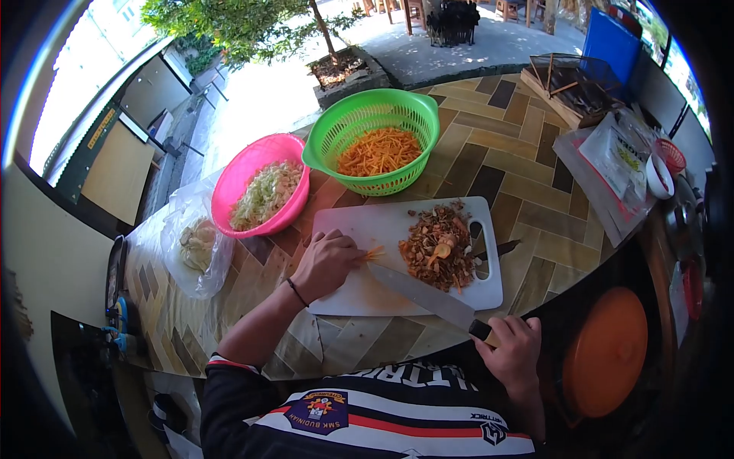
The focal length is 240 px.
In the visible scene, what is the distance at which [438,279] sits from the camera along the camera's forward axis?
35.1cm

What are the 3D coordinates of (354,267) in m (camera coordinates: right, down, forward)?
(-0.016, 0.073, 0.385)

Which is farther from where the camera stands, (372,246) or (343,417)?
(372,246)

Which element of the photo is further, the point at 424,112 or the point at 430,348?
the point at 424,112

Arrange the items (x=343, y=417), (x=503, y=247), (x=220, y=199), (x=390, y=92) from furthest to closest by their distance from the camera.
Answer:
(x=220, y=199) → (x=390, y=92) → (x=503, y=247) → (x=343, y=417)

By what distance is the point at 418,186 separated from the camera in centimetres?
44.7

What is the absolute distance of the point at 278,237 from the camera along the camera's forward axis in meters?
0.47

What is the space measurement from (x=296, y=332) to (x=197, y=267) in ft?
0.92

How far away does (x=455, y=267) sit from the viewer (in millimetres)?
350

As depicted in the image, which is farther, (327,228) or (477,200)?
(327,228)

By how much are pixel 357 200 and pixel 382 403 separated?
1.181ft

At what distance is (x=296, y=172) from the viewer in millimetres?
487

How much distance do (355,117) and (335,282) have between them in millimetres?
342

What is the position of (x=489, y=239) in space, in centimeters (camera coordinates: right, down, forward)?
(21.4, 2.7, 36.1)

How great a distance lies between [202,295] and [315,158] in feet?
1.22

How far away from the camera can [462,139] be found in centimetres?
46.9

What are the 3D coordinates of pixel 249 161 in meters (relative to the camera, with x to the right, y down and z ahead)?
(-0.282, -0.152, 0.513)

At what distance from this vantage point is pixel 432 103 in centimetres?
36.2

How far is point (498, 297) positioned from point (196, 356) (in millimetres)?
645

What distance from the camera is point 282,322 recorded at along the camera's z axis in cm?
31.3

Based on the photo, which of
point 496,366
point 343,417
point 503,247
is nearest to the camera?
point 343,417

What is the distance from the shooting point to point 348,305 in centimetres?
37.5

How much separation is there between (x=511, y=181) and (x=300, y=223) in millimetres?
440
